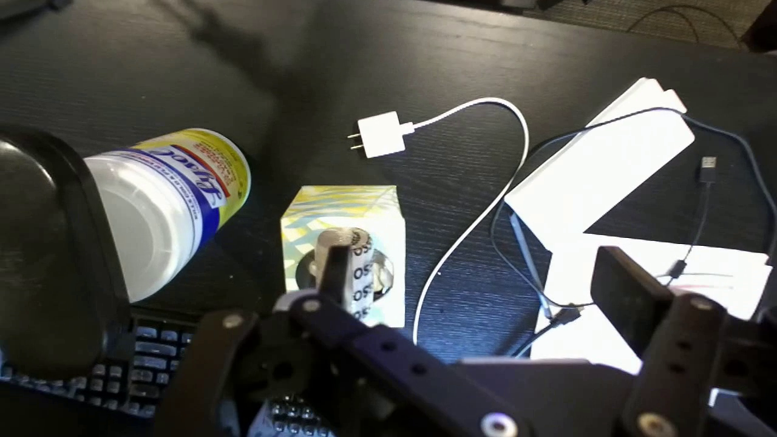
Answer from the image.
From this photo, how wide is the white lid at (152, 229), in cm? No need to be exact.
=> 6 cm
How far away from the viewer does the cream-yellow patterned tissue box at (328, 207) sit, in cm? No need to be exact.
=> 43 cm
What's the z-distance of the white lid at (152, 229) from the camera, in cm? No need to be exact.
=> 32 cm
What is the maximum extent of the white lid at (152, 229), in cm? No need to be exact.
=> 9 cm
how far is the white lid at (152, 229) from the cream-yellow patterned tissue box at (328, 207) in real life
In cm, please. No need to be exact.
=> 16 cm
